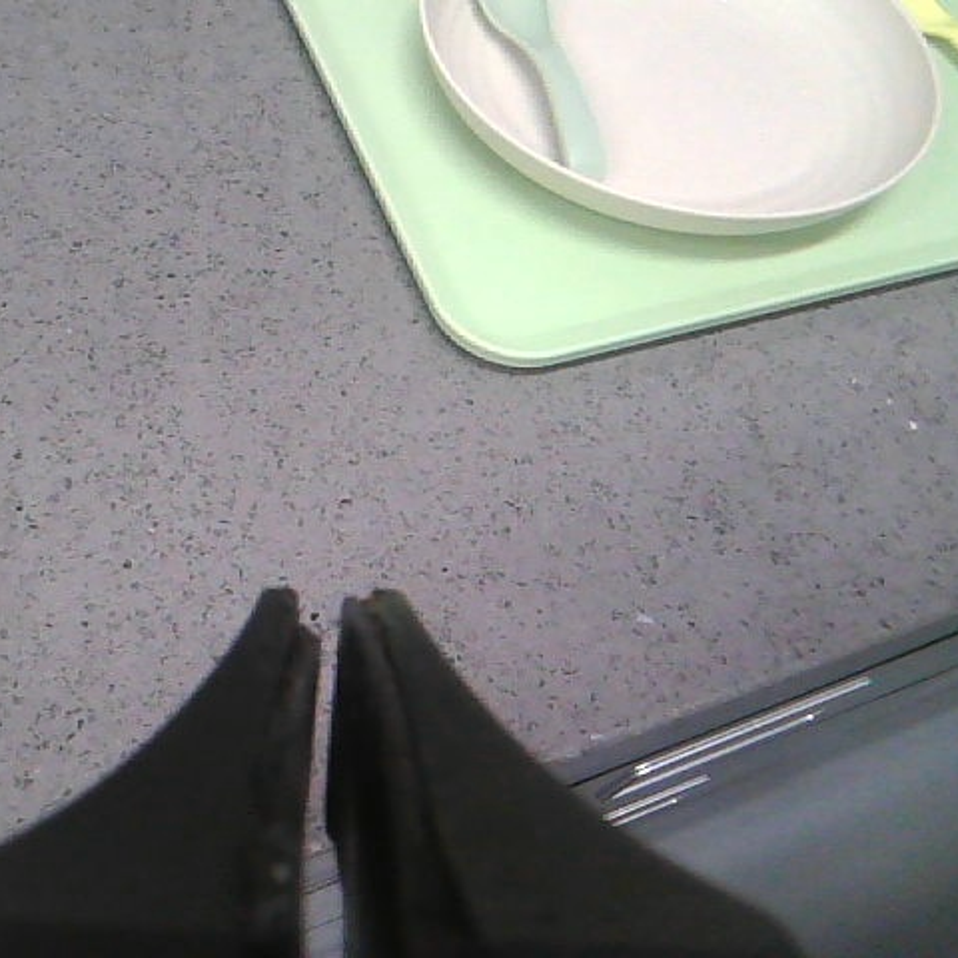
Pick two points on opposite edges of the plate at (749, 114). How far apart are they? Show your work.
True size ≈ 19.8 cm
Opposite edges: (462, 117), (939, 117)
Size in the image = 939 − 462 = 477 px
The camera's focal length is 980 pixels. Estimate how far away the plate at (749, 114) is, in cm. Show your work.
Depth = focal length × true size / size in the image = 980 × 19.8 / 477 = 40.7 cm
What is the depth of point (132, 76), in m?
0.423
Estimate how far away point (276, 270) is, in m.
0.372
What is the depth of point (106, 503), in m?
0.314
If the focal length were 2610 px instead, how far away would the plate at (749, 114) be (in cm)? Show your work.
Depth = focal length × true size / size in the image = 2610 × 19.8 / 477 = 108.3 cm
